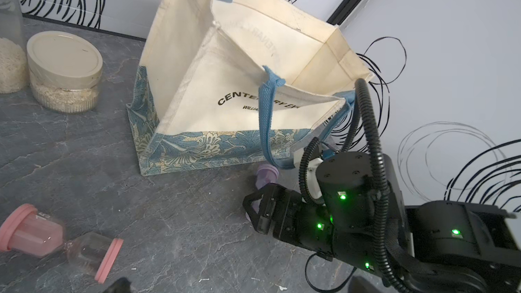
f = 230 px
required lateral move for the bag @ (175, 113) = left
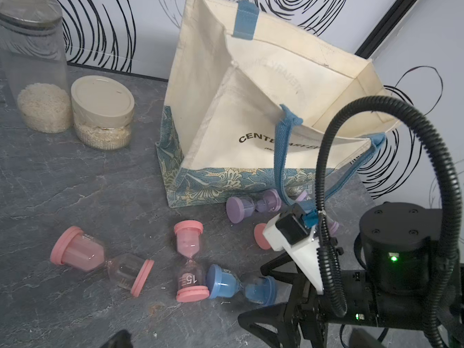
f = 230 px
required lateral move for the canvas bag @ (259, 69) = right
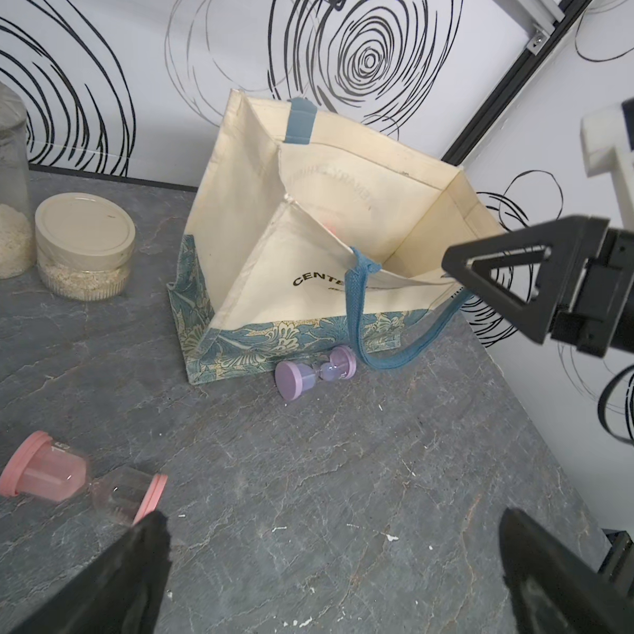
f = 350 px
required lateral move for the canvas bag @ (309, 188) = left
